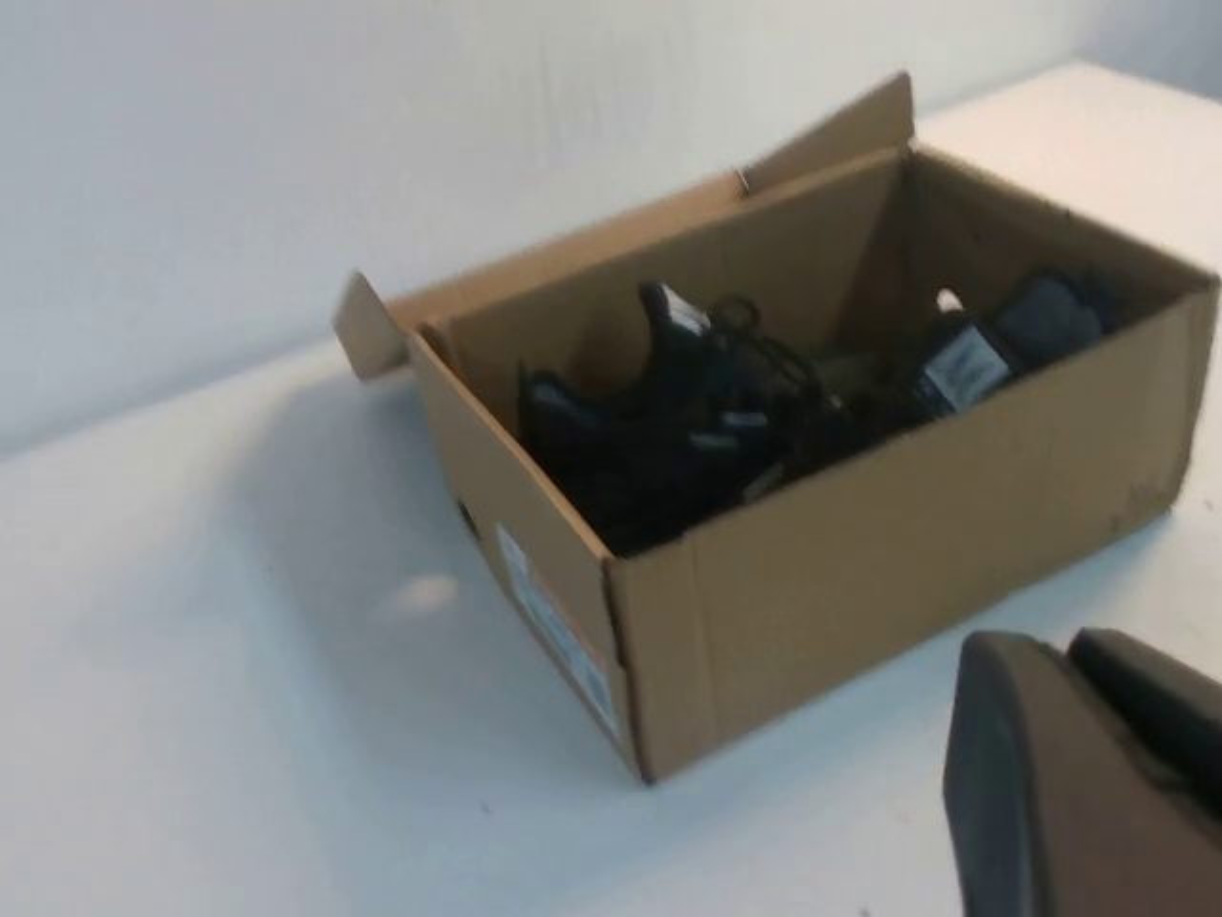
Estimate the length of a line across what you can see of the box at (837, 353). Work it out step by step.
Physical size ~ 33.5 cm
Edge pixels: (480, 541), (1089, 222)
Size in pixels = sqrt((1089 - 480)**2 + (541 - 222)**2) = 687 px
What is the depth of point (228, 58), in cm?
70.8
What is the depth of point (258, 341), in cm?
82.0
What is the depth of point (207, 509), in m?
0.701
